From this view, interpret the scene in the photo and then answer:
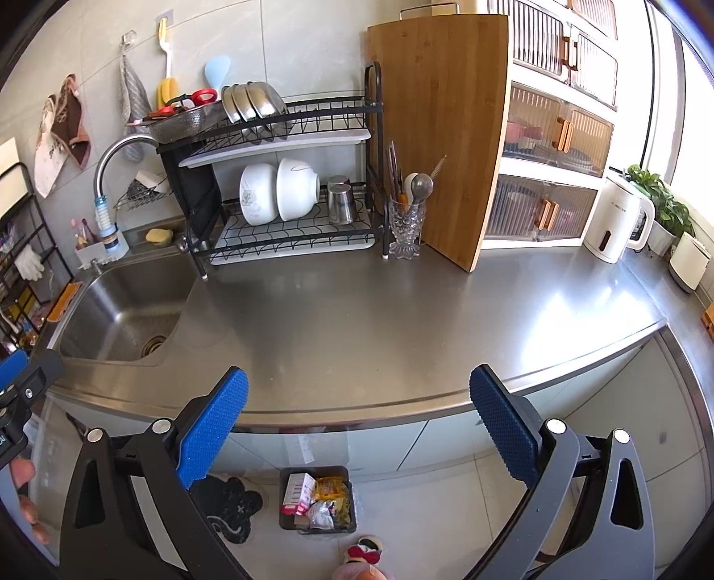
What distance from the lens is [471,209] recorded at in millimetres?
456

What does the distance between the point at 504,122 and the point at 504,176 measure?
17.0 centimetres

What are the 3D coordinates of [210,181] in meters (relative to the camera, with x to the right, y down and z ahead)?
(-0.371, -0.284, 0.586)

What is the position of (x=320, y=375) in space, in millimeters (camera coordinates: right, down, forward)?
(-52, 120, 383)

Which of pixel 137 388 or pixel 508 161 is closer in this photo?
pixel 137 388

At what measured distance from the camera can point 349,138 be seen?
0.42m

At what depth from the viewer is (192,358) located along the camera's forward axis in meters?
0.40

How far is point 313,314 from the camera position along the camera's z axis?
470 millimetres

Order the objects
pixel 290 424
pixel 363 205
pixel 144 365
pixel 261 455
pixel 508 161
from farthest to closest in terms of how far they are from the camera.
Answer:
pixel 363 205
pixel 261 455
pixel 508 161
pixel 144 365
pixel 290 424

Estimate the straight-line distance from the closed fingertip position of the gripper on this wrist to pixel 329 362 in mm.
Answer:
282

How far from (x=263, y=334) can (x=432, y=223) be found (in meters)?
0.41

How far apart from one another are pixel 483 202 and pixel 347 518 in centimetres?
81.9

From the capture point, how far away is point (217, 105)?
34.4cm

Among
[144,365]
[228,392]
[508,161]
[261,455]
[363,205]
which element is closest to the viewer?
[228,392]

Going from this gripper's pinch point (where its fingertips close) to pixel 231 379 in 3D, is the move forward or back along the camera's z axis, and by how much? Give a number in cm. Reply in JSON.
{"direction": "back", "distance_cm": 3.2}

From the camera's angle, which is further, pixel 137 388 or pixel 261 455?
pixel 261 455

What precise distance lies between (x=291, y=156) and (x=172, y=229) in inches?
17.30

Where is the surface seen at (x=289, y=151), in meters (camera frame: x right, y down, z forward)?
(-0.171, -0.363, 0.625)

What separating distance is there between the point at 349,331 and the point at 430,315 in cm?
14.1

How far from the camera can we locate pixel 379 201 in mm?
614

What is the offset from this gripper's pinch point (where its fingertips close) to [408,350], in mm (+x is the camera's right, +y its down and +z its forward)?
(79, 52, 280)

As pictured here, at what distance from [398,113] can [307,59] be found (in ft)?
0.87

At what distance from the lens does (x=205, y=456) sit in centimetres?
7.1

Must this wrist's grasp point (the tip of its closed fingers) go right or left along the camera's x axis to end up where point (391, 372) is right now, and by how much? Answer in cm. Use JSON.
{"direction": "right", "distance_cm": 5.0}

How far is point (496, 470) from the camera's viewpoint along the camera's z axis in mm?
870

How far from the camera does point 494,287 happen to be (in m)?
0.50

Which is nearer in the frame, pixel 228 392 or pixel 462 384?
pixel 228 392
